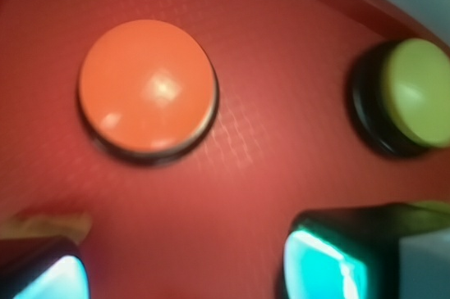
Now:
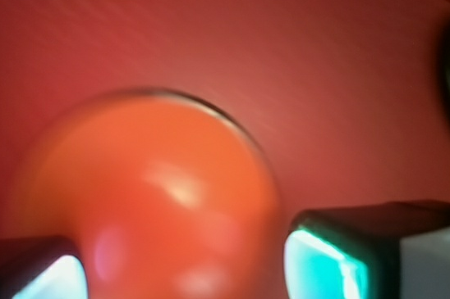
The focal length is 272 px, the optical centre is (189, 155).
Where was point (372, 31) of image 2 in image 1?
[321, 53]
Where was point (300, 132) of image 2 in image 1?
[255, 94]
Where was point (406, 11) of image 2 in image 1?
[350, 48]
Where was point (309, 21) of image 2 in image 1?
[281, 35]
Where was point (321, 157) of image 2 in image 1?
[263, 113]
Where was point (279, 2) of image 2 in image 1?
[267, 19]
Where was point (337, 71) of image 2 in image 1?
[290, 68]
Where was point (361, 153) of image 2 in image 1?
[290, 121]
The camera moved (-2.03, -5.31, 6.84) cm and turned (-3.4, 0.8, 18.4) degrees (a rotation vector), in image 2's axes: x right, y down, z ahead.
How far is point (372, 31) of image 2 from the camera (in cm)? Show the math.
In image 1: (321, 53)
Lens distortion: too large to triangulate
Depth ≈ 11.5 cm
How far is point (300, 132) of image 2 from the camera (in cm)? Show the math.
In image 1: (255, 94)
Lens distortion: small
Corrected for the turn = (255, 94) rotated by (3.4, -0.8, -18.4) degrees = (227, 60)
Disparity in x = 227 - 300 = -73 px
Pixels from centre = 227 - 189 = 38 px
Depth = (focal length × move right - pixels from centre × move ahead) / disparity = (272 × (-2.03) - 38 × 6.84) / (-73) = (-552.16 - 259.92) / (-73) = -812.08 / (-73) = 11.1 cm
